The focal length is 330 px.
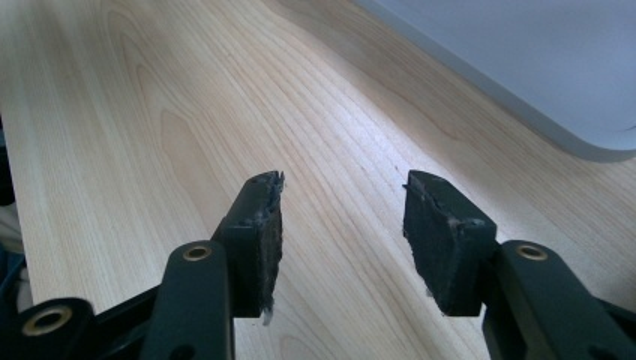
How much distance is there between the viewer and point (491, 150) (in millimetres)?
163

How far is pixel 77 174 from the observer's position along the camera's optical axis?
236mm

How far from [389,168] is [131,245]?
6.38 inches

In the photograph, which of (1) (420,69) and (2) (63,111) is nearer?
(1) (420,69)

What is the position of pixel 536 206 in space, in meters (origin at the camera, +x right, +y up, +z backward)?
(0.101, -0.012, -0.148)

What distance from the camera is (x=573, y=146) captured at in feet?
0.494

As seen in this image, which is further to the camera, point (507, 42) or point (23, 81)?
point (23, 81)

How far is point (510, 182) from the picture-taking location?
0.155 meters

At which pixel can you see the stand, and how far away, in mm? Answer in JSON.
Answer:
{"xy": [542, 68], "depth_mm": 164}

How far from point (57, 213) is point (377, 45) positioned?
0.811 feet

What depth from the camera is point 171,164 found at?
21.4 cm

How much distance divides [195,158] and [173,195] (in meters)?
0.028

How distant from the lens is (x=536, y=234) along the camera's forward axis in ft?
0.473

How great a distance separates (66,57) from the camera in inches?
11.62

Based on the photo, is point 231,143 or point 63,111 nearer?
point 231,143

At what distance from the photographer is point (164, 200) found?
0.206m

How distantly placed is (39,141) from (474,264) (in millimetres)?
325

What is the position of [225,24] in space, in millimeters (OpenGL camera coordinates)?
(-70, 121, -251)
